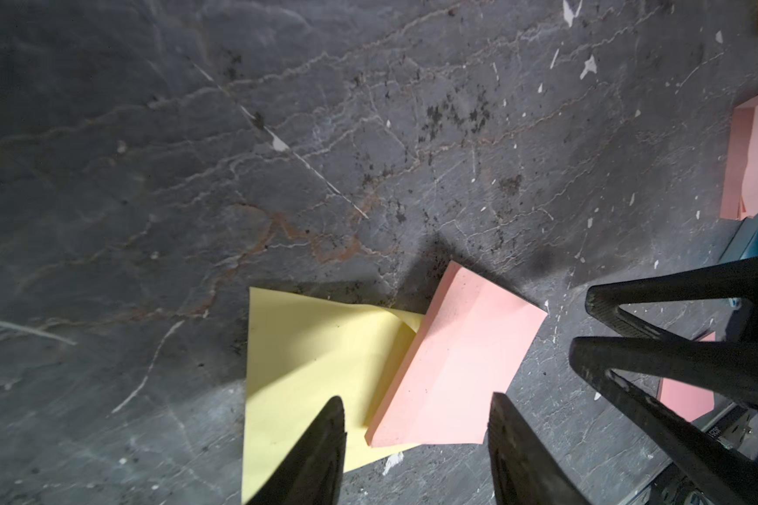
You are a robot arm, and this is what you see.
Suppose the picture is spun 180°: on which side of the creased yellow page seen at (324, 349) does the pink page seen at (481, 325) land, right or left?
left
Scanning the image like a line of Arabic text, which would you come to first, the creased yellow page seen at (324, 349) or the pink page seen at (481, 325)?
the pink page
